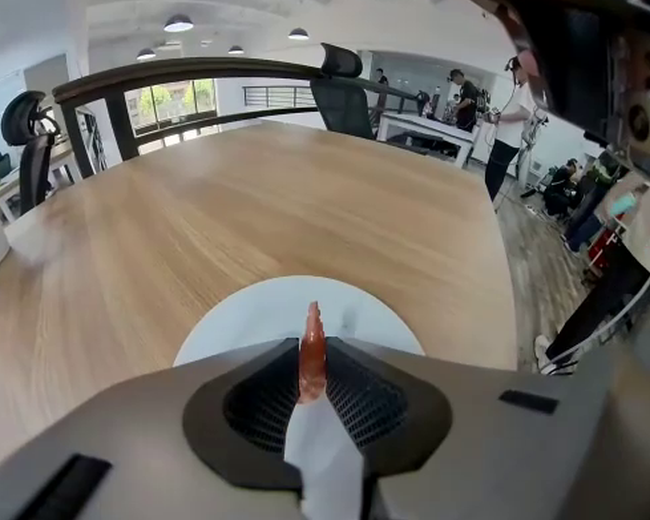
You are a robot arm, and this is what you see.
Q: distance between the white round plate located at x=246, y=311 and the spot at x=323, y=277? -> around 6.8 cm
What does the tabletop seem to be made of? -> Wood or wood-look laminate
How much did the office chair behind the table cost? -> I can't tell the chair's price from a photo.
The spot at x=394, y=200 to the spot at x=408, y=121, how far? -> around 162.4 cm
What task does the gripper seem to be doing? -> It seems to be picking up a reddish-orange item from a plate or placing it there.
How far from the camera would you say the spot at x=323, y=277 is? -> around 16.9 cm
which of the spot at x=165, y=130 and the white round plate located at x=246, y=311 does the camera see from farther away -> the spot at x=165, y=130
